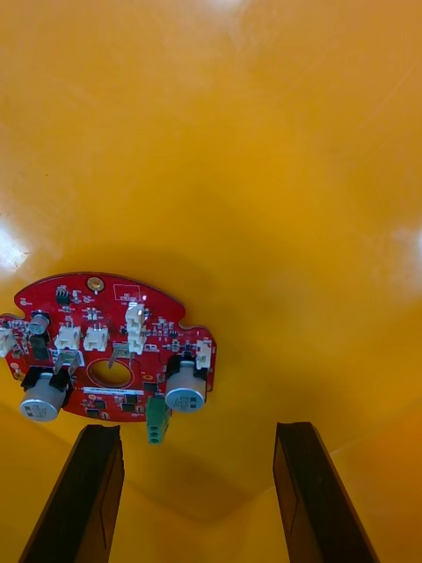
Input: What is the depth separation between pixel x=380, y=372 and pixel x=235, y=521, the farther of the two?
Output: 43 mm behind.
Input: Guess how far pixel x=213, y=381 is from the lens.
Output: About 154 mm from the camera.
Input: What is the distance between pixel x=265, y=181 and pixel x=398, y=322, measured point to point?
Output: 85 mm or so.
